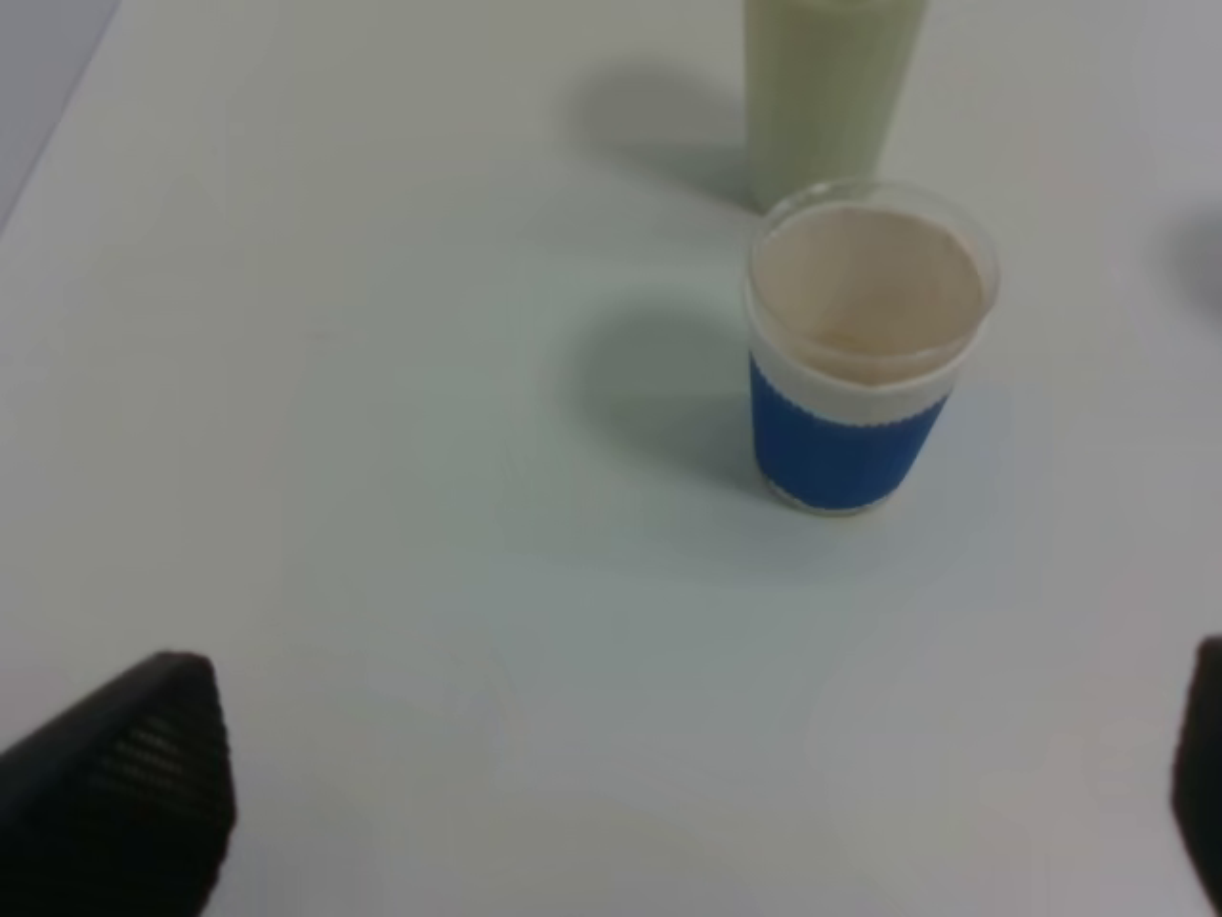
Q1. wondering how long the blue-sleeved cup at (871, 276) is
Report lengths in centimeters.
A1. 11.2 centimeters.

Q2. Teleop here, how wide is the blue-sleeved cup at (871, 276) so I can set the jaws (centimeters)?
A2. 6.9 centimeters.

